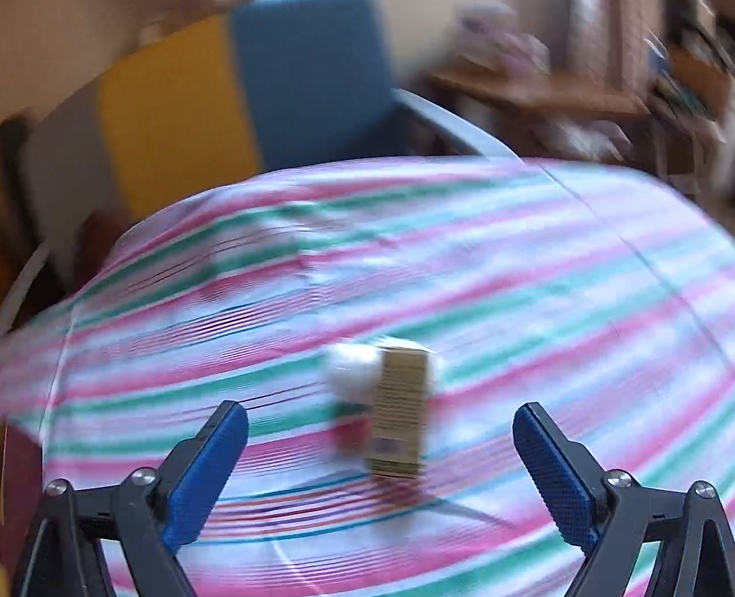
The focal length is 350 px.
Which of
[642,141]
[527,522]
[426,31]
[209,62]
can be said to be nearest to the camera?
[527,522]

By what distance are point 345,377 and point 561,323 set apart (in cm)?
17.5

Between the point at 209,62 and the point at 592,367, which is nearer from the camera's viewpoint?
the point at 592,367

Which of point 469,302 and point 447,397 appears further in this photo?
point 469,302

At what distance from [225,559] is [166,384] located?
0.537 feet

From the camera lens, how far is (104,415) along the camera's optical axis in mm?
246

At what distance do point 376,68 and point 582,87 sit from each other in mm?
632

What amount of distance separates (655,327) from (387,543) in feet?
0.885

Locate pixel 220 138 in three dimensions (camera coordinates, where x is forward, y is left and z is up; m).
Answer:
(0.723, 0.356, 0.386)

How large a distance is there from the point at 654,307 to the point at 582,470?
0.270 meters

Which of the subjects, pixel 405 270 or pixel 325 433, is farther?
pixel 405 270

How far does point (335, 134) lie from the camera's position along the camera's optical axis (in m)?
0.778

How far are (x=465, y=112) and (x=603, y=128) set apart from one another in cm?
50.8

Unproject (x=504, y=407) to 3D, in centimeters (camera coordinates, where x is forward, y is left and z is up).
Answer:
(21.1, -9.1, -7.2)

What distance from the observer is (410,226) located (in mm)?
359

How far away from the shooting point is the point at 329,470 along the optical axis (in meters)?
0.201

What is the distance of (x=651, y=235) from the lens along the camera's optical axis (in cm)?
30.1

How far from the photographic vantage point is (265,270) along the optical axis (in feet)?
1.115

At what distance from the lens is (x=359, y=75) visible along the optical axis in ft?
2.354

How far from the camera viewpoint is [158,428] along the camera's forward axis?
0.773ft

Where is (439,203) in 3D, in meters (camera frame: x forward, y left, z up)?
(0.380, -0.082, 0.109)

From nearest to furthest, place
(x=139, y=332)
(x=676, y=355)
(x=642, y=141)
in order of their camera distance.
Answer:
(x=676, y=355) → (x=139, y=332) → (x=642, y=141)

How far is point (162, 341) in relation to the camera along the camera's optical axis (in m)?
0.302
